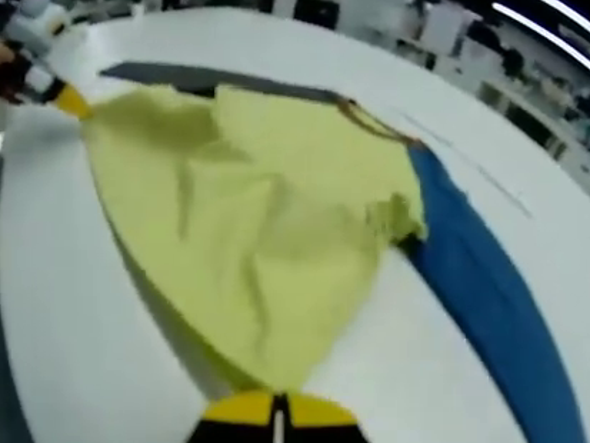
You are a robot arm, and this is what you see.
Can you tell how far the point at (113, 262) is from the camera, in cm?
About 17.7 centimeters from the camera.
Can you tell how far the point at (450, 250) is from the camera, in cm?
About 24.7 centimeters from the camera.
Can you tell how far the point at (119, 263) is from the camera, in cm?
About 17.8 centimeters from the camera.
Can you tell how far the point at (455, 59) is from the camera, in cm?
About 188.0 centimeters from the camera.
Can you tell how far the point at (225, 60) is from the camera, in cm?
About 53.4 centimeters from the camera.
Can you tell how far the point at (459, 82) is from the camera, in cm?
About 188.8 centimeters from the camera.
